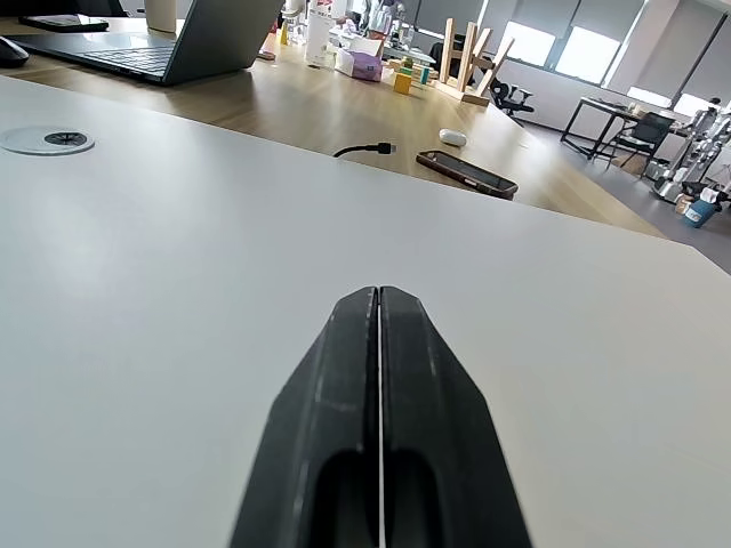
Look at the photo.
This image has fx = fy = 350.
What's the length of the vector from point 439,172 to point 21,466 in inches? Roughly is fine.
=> 20 inches.
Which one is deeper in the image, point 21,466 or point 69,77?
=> Point 69,77.
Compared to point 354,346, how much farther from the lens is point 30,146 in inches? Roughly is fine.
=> 8 inches.
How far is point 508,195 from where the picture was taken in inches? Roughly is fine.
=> 20 inches.
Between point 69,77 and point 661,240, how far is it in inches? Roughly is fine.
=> 32 inches.
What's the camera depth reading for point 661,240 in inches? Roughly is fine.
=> 18 inches.
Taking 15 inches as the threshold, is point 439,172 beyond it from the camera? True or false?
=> True.
